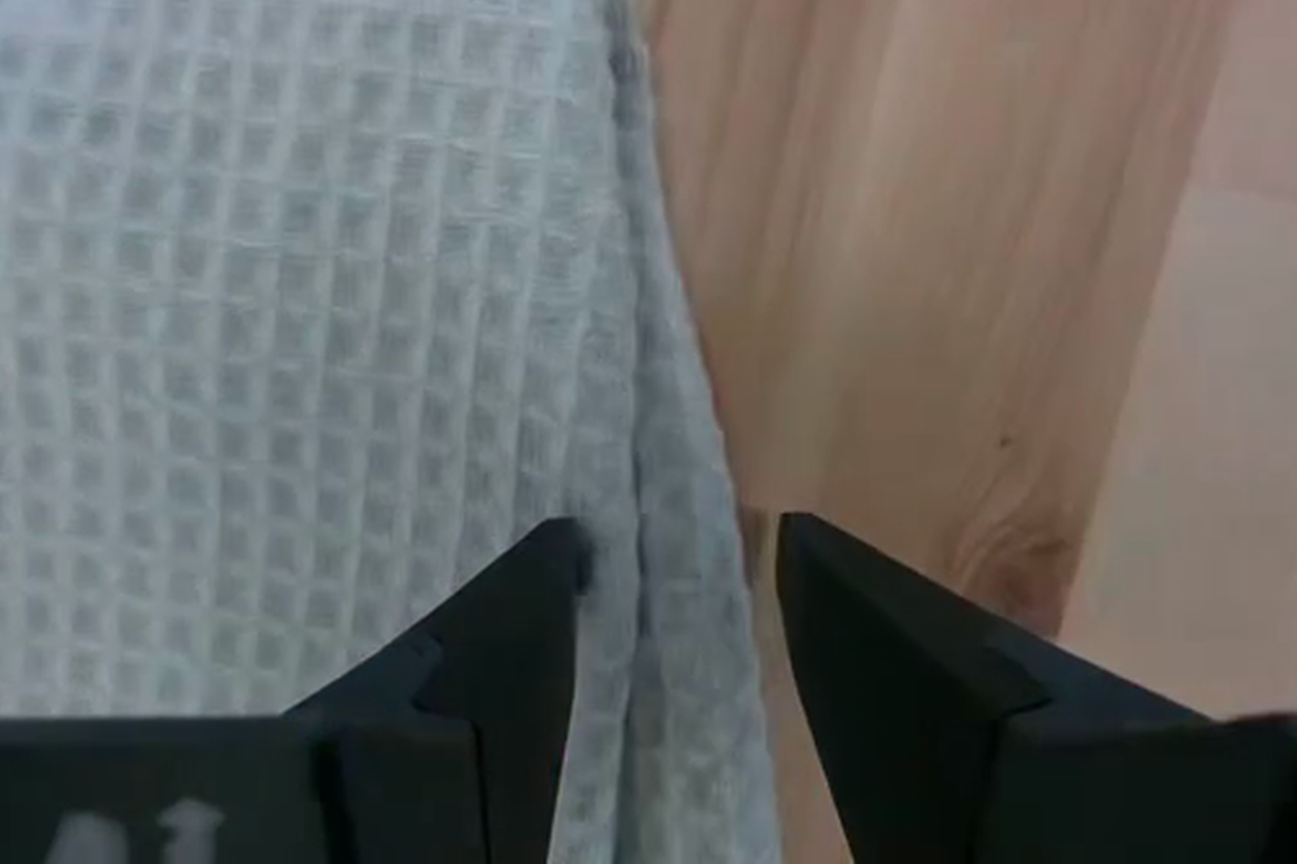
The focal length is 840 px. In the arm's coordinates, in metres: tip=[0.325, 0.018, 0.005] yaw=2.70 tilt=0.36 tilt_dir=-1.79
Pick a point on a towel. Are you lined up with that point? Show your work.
Towel: at (230, 333)
Where the gripper would land: (672, 540)
Gap right in the image: about -0.063 m
Gap up in the image: about 0.030 m
Image right, in the arm's axes = (cos(yaw), sin(yaw)) = (cos(2.70), sin(2.70)) = (-0.904, 0.427)
Image up, in the arm's axes = (-sin(yaw), cos(yaw)) = (-0.427, -0.904)
Move = gap right * image right + gap up * image up = -0.063 * (-0.904, 0.427) + 0.030 * (-0.427, -0.904) = (0.044, -0.054) m
Target = tip + move = (0.325, 0.018) + (0.044, -0.054) = (0.369, -0.036) m
Length of the move = sqrt(0.044^2 + (-0.054)^2) = 0.070 m
Lined up (within 0.02 m)? 0.070 >= 0.02, so no
